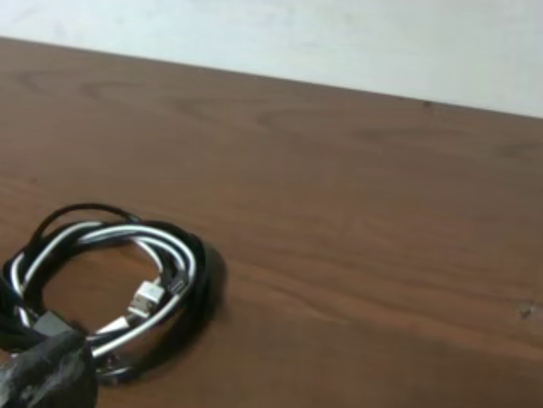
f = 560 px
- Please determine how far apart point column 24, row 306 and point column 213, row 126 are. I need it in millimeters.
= 264
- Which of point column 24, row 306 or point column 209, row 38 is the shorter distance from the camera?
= point column 24, row 306
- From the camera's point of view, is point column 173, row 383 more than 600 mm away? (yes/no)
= No.
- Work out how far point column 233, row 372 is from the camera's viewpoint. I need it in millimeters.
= 305
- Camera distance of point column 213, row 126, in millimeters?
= 548
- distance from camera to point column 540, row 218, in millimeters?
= 405
